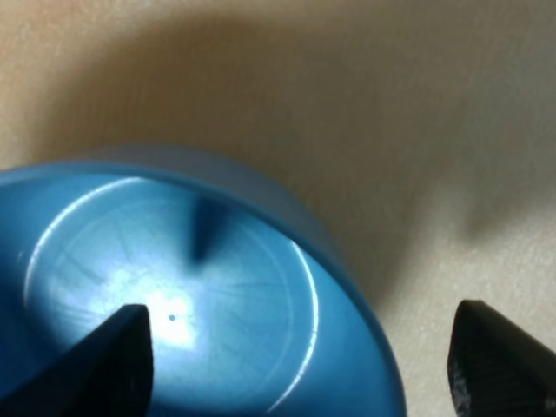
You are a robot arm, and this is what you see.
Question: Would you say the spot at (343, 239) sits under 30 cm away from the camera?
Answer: yes

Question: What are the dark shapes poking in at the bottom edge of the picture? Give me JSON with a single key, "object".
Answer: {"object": "gripper fingers"}

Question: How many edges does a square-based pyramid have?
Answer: eight

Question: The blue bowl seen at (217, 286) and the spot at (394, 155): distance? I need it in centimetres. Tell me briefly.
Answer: Roughly 5.6 cm.

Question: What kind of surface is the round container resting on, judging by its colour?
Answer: a tan or beige surface

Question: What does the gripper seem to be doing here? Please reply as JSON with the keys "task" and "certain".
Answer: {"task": "reaching for or handling the blue container", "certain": false}

